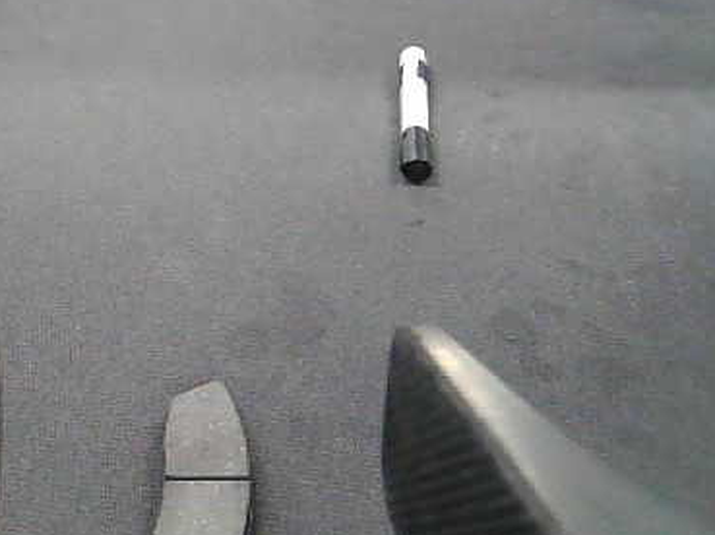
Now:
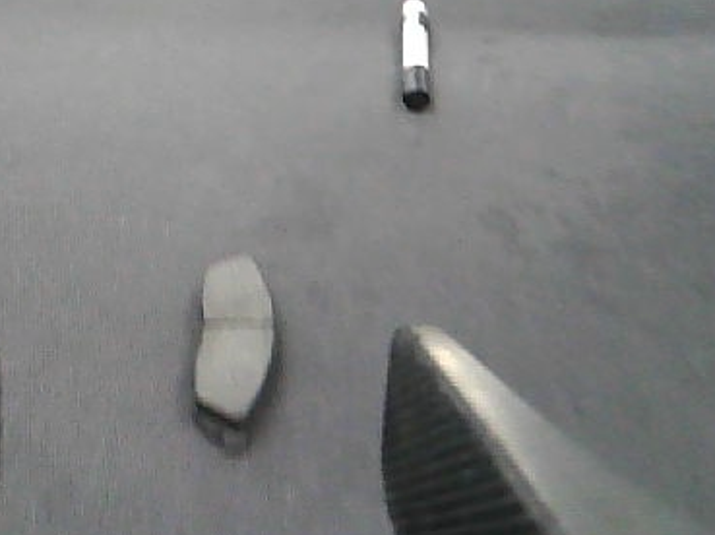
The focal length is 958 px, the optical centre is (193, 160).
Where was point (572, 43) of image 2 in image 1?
[590, 98]
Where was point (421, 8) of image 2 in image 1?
[421, 57]
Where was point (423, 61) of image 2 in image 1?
[423, 121]
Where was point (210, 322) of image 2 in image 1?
[173, 480]
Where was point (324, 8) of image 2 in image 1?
[314, 55]
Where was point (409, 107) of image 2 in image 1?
[408, 178]
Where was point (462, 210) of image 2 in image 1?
[470, 313]
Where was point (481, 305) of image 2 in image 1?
hidden
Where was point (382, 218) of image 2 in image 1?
[378, 323]
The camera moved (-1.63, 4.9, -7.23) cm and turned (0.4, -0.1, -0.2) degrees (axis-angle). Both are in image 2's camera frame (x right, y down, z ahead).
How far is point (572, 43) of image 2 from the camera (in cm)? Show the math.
Same point in image 1: (590, 98)
Lens distortion: small
Without the rotation = (590, 98) rotated by (-0.4, 0.1, 0.2) degrees = (592, 106)
Shift in y = 106 − 43 = 63 px
Pixels from centre = 106 − 160 = -54 px
Depth = (focal length × move down − pixels from centre × move ahead) ÷ shift = (958 × 4.9 − (-54) × (-7.23)) ÷ 63 = (4694.2 − 390.42) ÷ 63 = 4303.78 ÷ 63 = 68.3 cm
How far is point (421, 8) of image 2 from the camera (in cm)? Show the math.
Same point in image 1: (421, 57)
Lens distortion: small
Without the rotation = (421, 57) rotated by (-0.4, 0.1, 0.2) degrees = (423, 65)
Shift in y = 65 − 8 = 57 px
Pixels from centre = 65 − 160 = -95 px
Depth = (focal length × move down − pixels from centre × move ahead) ÷ shift = (958 × 4.9 − (-95) × (-7.23)) ÷ 57 = (4694.2 − 686.85) ÷ 57 = 4007.35 ÷ 57 = 70.3 cm
